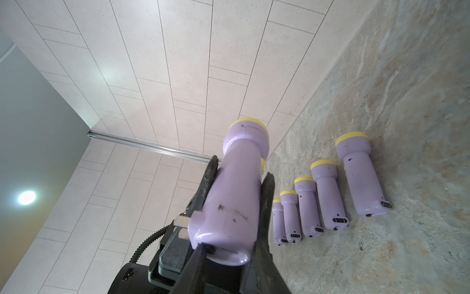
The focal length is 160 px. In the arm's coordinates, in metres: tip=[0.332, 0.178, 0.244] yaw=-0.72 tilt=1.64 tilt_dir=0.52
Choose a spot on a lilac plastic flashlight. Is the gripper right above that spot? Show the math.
Lilac plastic flashlight: at (353, 145)
Spot straight below the gripper: (232, 250)
Gap right in the picture ≈ 0.090 m
Gap up in the picture ≈ 0.188 m
Picture right, in the arm's axes = (cos(yaw), sin(yaw)) = (cos(-0.72), sin(-0.72)) = (0.752, -0.659)
Picture up, in the arm's axes = (-sin(yaw), cos(yaw)) = (0.659, 0.752)
Move = gap right · picture right + gap up · picture up = 0.090 · (0.752, -0.659) + 0.188 · (0.659, 0.752) = (0.192, 0.082) m
Goal = tip + move = (0.332, 0.178) + (0.192, 0.082) = (0.524, 0.260) m
Length of the move = √(0.192² + 0.082²) = 0.209 m
Lined up (within 0.02 m)? 0.209 ≥ 0.02, so no
